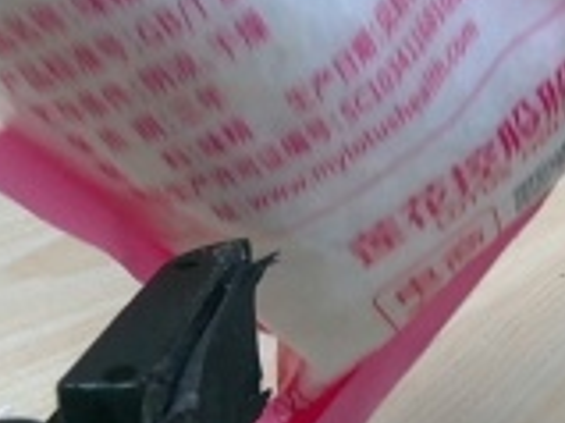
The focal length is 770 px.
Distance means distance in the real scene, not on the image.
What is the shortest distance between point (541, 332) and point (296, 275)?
0.392 ft

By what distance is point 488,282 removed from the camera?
232 mm

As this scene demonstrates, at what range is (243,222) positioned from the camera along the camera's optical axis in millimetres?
113

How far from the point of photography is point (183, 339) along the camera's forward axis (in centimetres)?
7.8

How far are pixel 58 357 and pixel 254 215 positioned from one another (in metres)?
0.100

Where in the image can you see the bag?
[257,40]

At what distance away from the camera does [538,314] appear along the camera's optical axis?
0.223 m

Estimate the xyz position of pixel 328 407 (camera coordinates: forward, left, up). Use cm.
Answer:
(14.6, -0.9, -3.7)

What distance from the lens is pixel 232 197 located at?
10.5cm

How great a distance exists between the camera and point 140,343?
7.7 cm

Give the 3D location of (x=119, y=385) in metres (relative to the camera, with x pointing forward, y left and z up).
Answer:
(0.069, 0.014, -0.015)

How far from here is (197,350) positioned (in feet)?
0.263

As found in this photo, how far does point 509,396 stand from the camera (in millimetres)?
195
